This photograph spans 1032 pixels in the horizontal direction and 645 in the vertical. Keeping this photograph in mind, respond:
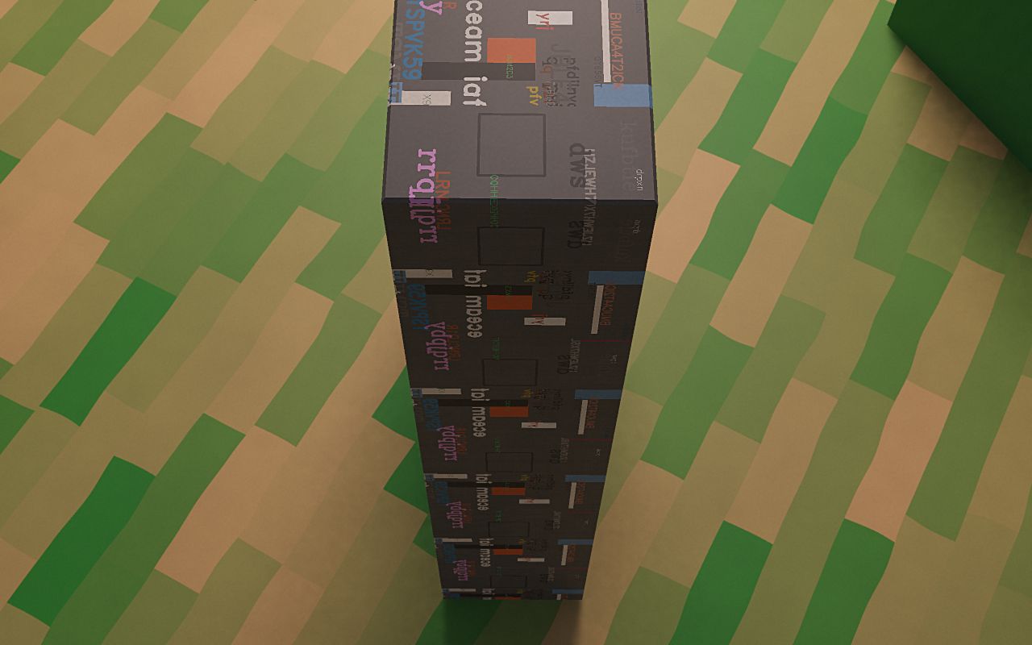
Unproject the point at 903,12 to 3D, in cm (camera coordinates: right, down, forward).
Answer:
(19.2, -15.4, 63.5)

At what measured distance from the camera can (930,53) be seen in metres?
0.632

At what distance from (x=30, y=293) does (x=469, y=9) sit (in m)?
0.366

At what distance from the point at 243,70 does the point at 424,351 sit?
1.193ft

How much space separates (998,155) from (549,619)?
31.3 centimetres

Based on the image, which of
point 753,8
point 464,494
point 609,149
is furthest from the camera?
point 753,8

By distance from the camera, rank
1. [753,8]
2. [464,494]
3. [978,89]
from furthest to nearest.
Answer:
[753,8] > [978,89] > [464,494]

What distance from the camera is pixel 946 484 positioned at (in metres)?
0.535

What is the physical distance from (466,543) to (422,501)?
8.5 centimetres

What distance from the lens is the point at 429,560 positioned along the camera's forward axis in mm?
518

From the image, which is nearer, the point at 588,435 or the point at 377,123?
the point at 588,435

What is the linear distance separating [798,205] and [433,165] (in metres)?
0.372

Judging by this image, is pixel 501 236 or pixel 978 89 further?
pixel 978 89

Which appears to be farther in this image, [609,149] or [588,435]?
[588,435]

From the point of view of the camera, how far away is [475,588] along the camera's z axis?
497mm

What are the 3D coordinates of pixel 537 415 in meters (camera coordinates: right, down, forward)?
(0.006, 0.025, 0.349)

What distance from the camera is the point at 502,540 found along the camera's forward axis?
0.445 metres

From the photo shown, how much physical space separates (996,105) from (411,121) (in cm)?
42.9

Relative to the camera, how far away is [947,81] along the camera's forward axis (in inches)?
24.83

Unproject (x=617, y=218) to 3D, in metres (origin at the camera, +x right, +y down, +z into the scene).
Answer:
(0.021, -0.021, 0.260)

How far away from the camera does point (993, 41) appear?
0.588 meters

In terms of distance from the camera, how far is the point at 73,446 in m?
0.541

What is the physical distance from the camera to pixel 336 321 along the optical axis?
1.868ft
